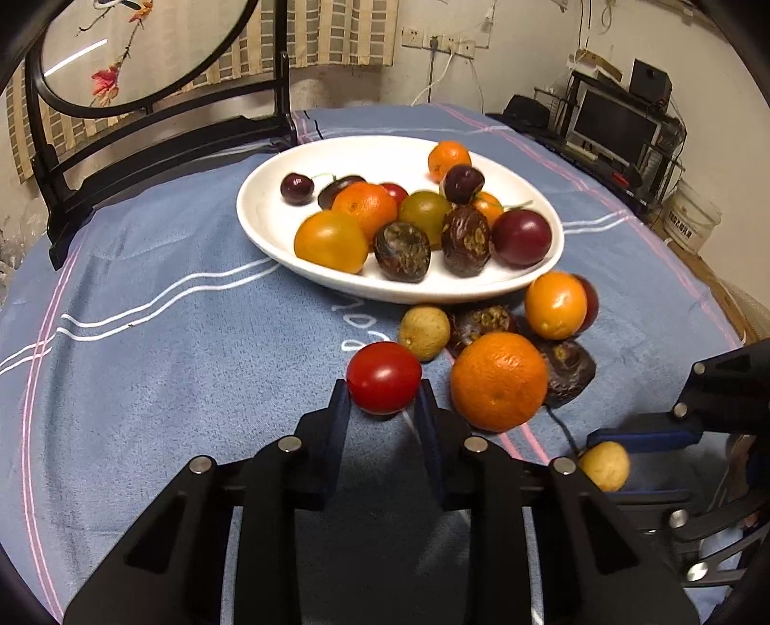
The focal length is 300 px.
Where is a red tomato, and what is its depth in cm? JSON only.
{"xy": [384, 378], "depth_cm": 10.8}
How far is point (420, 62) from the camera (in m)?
0.813
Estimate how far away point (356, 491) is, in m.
0.106
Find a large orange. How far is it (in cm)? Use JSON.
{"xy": [498, 380], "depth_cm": 10.6}
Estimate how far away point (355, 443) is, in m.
0.120
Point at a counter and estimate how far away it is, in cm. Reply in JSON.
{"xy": [145, 366], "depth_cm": 13.0}
